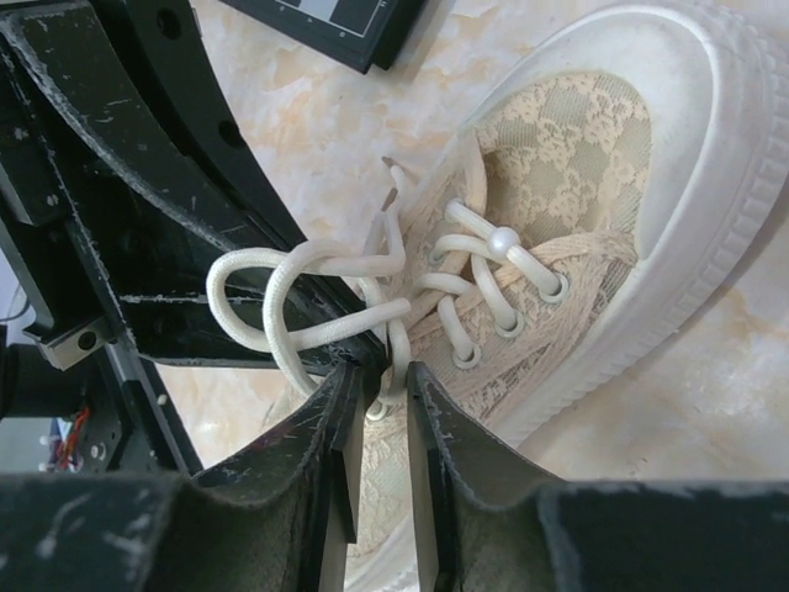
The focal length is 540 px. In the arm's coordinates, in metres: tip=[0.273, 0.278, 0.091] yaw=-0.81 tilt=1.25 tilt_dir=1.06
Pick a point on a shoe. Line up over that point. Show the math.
Shoe: pixel (485, 234)
Going straight down, the gripper lands at: (518, 392)
Offset right in the image ≈ 0.023 m, ignoring height (the point only appears left of the landing spot because of the viewpoint)
Offset up in the image ≈ 0.040 m
Image right, in the arm's axes = (cos(yaw), sin(yaw)) = (cos(-0.81), sin(-0.81)) = (0.689, -0.724)
Image up, in the arm's axes = (-sin(yaw), cos(yaw)) = (0.724, 0.689)
Move = offset right × image right + offset up × image up = 0.023 × (0.689, -0.724) + 0.040 × (0.724, 0.689) = (0.045, 0.011) m
Goal = tip + move = (0.273, 0.278) + (0.045, 0.011) = (0.318, 0.289) m
Length of the move = √(0.045² + 0.011²) = 0.046 m
Lined up before the move (within 0.02 m)? 0.046 ≥ 0.02, so no
